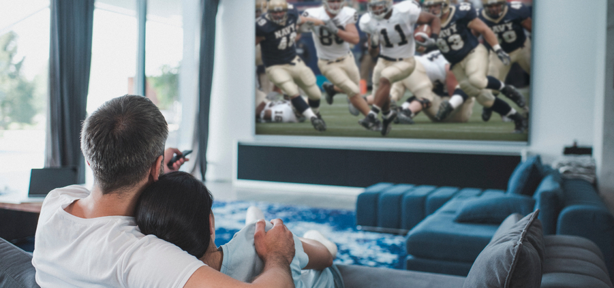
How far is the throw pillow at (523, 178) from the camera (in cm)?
335.0
